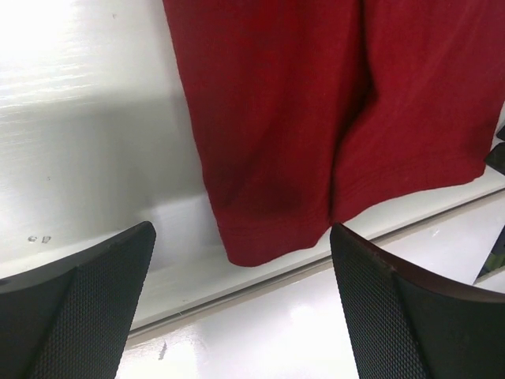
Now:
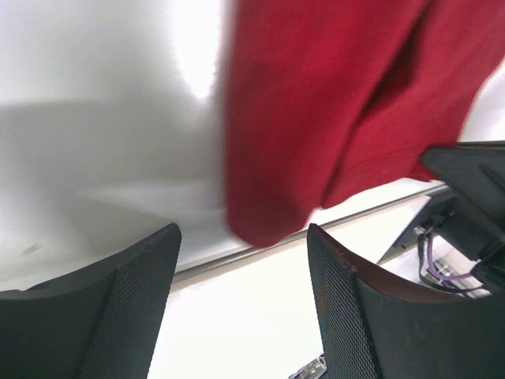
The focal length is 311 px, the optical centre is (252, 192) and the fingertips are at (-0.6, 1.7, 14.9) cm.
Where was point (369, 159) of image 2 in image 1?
[372, 172]
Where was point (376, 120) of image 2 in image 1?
[359, 136]
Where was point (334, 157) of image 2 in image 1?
[326, 173]
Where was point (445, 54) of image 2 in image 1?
[411, 66]
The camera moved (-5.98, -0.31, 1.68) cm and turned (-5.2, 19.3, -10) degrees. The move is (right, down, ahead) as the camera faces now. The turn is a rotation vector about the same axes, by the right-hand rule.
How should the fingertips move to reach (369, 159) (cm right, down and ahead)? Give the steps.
In image 1: (372, 172)
Lens distortion: small
With the camera's turn undone = (372, 172) rotated by (5.2, -19.3, 10) degrees = (267, 157)
Shift in x = 267 - 369 = -102 px
Pixels from centre = 267 - 252 = 15 px
Depth = (focal length · move right - pixels from centre · move ahead) / shift = (311 · (-5.98) - 15 · 1.68) / (-102) = (-1859.78 - 25.2) / (-102) = -1884.98 / (-102) = 18.5 cm
Right of the camera = (x - centre x) · depth / focal length = (369 - 252) · 18.5 / 311 = 7.0 cm
Down from the camera = (y - centre y) · depth / focal length = (159 - 192) · 18.5 / 311 = -2.0 cm
Offset = (right, down, depth) - fingertips = (7.0, -2.0, 18.5) - (-0.6, 1.7, 14.9) = (7.6, -3.7, 3.6) cm
Between the fingers? no
